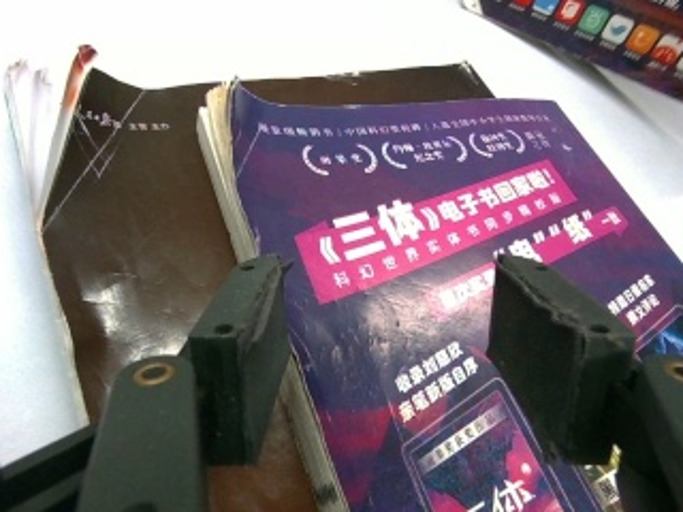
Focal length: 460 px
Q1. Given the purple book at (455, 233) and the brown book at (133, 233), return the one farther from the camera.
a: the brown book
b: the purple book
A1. b

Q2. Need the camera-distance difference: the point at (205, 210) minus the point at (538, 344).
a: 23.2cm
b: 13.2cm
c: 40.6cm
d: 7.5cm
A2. d

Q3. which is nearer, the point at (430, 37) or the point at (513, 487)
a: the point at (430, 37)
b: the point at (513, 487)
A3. b

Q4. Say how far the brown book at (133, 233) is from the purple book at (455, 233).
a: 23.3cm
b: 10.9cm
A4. b

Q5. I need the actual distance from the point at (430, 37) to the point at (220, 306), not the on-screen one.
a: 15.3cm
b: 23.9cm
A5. b

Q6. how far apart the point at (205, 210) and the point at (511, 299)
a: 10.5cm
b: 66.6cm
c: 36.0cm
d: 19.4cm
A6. a

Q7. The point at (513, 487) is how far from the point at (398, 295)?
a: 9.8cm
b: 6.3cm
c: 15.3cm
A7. b

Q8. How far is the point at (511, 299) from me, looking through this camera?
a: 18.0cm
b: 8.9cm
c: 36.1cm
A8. b

